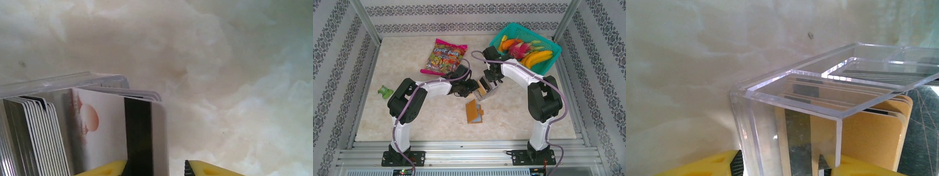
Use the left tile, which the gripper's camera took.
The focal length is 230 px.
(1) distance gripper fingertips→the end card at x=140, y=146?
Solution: 18 mm
